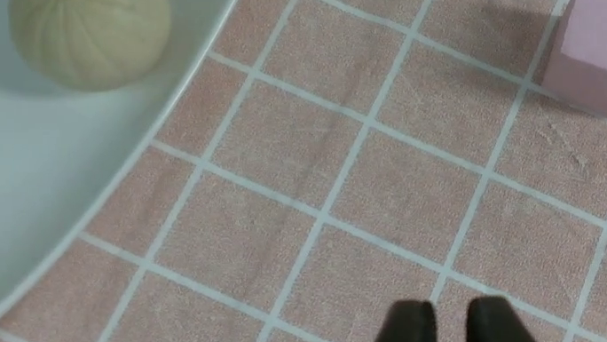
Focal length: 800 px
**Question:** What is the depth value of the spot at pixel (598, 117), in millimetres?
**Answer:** 292

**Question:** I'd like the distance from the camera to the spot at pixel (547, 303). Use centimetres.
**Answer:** 27.4

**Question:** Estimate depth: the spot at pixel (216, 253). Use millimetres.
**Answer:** 290

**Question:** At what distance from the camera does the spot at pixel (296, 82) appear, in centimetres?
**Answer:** 30.7

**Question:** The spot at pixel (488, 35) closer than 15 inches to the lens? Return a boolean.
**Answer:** true

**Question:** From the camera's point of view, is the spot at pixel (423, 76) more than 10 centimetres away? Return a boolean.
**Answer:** true

